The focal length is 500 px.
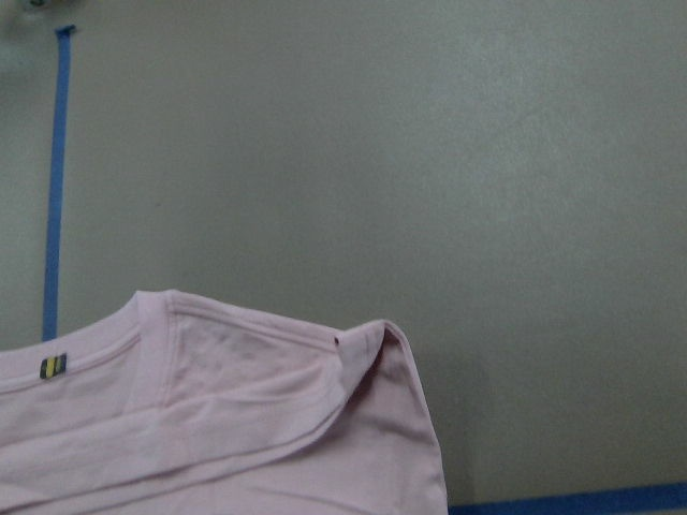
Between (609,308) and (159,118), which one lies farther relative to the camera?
(159,118)

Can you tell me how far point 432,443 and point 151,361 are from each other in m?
0.157

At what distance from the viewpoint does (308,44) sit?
31.3 cm

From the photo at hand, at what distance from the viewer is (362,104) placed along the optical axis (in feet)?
0.955

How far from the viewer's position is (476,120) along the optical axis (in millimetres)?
271

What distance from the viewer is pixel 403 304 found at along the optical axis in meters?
0.251

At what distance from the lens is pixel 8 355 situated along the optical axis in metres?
0.299

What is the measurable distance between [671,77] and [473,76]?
0.098 meters

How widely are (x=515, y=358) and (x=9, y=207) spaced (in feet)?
1.093

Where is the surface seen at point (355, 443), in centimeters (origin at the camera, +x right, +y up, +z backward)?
(0.5, -8.7, -23.0)

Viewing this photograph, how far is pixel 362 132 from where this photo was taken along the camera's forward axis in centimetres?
28.6

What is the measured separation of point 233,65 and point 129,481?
9.95 inches

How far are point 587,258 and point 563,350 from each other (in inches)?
1.81

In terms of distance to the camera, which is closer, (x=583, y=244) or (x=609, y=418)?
(x=609, y=418)

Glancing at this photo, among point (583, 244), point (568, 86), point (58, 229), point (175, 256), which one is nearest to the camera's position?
point (583, 244)

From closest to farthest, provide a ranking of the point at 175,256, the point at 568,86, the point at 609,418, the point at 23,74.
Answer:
the point at 609,418 → the point at 568,86 → the point at 175,256 → the point at 23,74

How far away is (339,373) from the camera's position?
0.244 meters

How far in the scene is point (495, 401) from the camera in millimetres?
228

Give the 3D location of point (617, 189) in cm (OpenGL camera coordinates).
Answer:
(13.3, 3.3, -24.3)

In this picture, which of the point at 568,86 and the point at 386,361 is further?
the point at 568,86

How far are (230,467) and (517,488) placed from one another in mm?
135

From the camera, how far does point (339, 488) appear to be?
227 millimetres

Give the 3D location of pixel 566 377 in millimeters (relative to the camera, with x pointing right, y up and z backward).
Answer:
(100, -55, -224)
